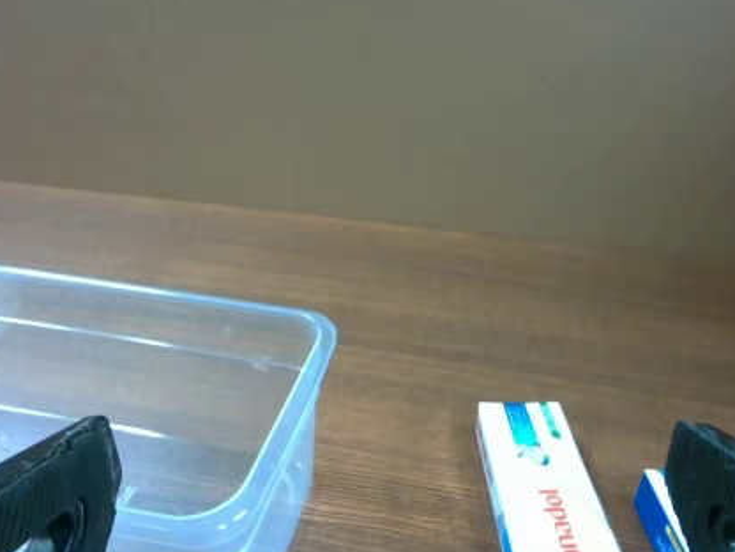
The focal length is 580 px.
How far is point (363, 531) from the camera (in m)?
0.293
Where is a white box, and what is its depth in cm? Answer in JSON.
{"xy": [546, 485], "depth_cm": 30.0}
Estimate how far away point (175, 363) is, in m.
0.302
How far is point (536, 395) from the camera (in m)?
0.399
